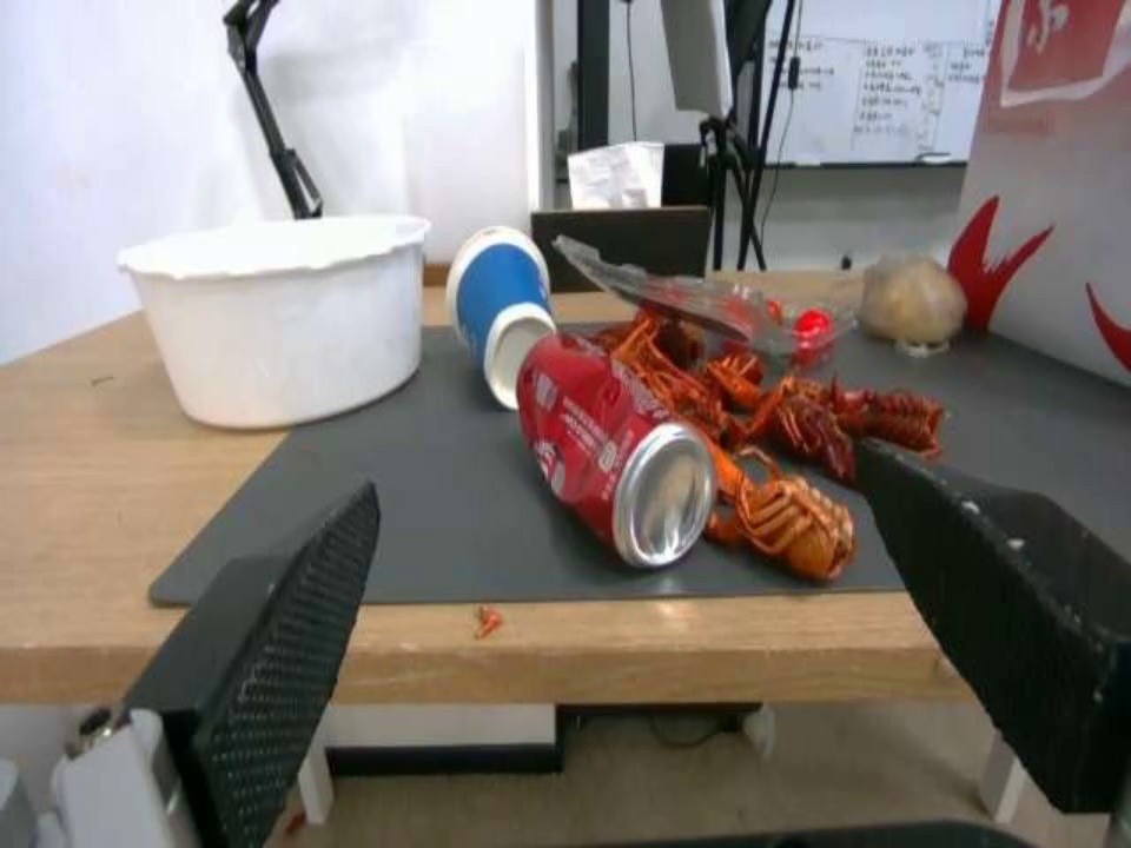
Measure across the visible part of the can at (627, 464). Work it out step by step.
Physical size ≈ 13.7 cm
Edges: (522, 368), (702, 533)
Size in pixels = √((702 − 522)² + (533 − 368)²) = 244 px
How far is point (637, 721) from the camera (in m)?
1.262
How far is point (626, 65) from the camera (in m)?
2.532
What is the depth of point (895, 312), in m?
0.532
